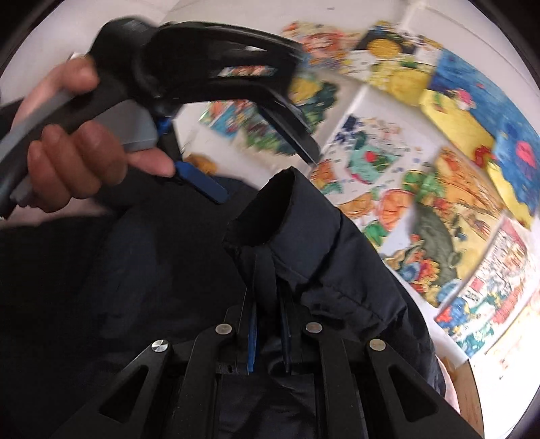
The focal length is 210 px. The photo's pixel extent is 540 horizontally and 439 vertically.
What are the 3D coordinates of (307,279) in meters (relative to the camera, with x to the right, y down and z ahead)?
(0.025, 0.028, 0.124)

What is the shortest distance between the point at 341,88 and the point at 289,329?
0.640m

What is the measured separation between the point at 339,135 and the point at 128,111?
53.6 cm

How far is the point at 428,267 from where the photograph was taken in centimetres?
41.9

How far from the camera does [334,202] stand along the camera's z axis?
521 mm

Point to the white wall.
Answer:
[462,35]

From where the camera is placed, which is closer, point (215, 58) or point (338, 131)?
point (215, 58)

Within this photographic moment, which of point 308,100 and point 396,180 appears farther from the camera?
point 308,100

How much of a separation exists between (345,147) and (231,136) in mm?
392

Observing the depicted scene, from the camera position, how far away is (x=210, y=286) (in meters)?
0.211

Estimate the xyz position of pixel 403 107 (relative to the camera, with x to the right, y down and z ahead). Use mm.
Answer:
(372, -345, 394)

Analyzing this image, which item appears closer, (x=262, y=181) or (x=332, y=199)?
(x=332, y=199)

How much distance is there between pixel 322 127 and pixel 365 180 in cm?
19.3

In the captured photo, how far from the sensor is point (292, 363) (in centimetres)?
6.9

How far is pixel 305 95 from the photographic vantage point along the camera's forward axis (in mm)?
524

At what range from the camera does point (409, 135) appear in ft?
1.327

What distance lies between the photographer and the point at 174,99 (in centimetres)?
10.2

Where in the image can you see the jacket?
(321, 253)

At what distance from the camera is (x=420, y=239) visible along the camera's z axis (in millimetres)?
427
